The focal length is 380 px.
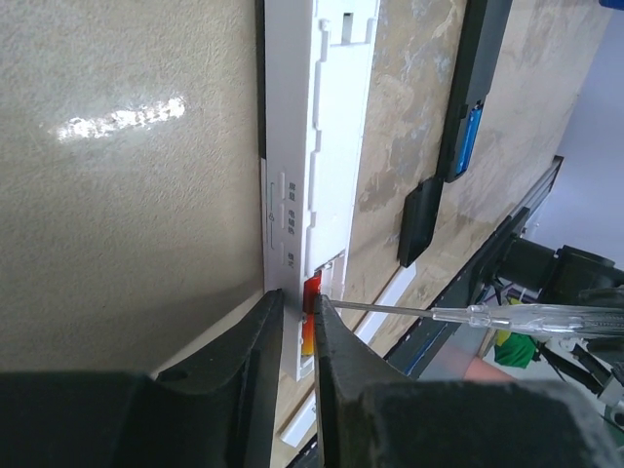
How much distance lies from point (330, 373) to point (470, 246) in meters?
0.391

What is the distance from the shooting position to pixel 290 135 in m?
0.112

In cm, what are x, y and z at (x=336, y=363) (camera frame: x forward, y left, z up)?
(8.0, -0.4, -2.7)

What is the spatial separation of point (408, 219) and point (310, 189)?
0.135 meters

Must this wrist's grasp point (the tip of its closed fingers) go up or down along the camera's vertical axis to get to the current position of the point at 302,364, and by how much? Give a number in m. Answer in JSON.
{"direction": "down", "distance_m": 0.030}

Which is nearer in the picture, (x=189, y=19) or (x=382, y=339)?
(x=189, y=19)

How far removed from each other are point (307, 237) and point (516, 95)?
295 millimetres

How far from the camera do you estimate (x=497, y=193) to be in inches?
16.76

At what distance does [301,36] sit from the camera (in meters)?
0.097

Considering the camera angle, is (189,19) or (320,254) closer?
(189,19)

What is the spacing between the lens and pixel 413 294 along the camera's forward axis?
333 millimetres

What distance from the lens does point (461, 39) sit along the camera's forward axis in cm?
20.4

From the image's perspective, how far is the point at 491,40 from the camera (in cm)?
20.9

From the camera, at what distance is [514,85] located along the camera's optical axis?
0.315 metres

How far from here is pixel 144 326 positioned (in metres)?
0.118

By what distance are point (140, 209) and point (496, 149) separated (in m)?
0.338

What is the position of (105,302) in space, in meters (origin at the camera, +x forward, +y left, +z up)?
(0.105, 0.059, -0.018)

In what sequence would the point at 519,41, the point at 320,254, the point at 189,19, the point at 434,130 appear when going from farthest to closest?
the point at 519,41 → the point at 434,130 → the point at 320,254 → the point at 189,19

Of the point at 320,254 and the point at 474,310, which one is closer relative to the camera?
the point at 320,254

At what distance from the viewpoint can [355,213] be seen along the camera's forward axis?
193 mm

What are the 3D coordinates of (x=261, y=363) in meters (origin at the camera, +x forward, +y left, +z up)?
(0.085, 0.013, -0.028)

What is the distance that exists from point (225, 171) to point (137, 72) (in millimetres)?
38

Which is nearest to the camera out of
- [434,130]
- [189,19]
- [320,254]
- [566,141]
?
[189,19]

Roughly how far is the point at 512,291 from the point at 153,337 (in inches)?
22.88

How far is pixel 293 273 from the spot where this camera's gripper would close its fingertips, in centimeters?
1.5

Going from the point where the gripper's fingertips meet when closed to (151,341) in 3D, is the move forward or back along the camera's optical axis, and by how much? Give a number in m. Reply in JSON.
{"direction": "back", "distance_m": 0.025}

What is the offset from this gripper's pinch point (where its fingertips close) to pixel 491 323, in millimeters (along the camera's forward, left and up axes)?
(12, -82, -12)
